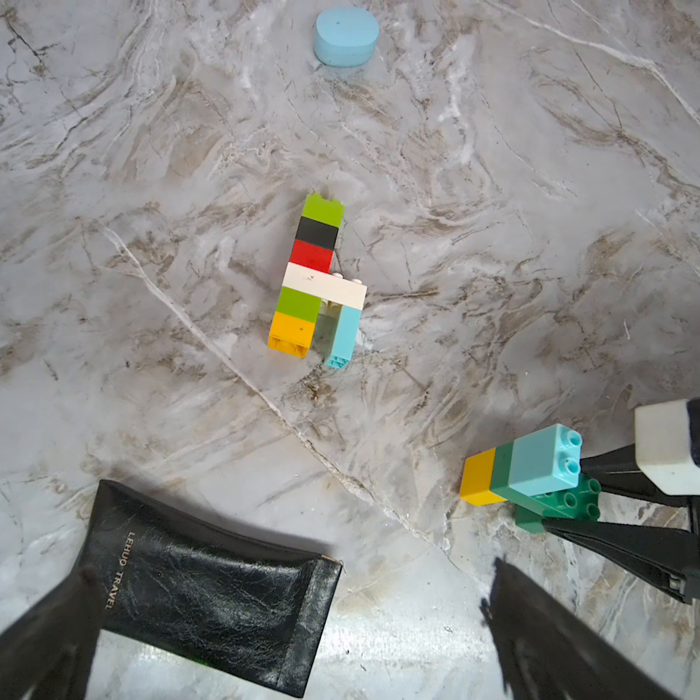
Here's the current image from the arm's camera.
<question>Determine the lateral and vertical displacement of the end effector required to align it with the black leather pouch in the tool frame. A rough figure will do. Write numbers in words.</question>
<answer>Fifty millimetres left / one hundred sixty-four millimetres down.</answer>
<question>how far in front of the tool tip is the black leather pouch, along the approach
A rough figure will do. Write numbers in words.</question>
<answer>One hundred nine millimetres.</answer>
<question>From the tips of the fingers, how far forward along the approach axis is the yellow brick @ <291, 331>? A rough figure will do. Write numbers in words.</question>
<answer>Two hundred twelve millimetres.</answer>
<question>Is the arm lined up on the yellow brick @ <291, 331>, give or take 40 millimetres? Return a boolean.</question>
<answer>True</answer>
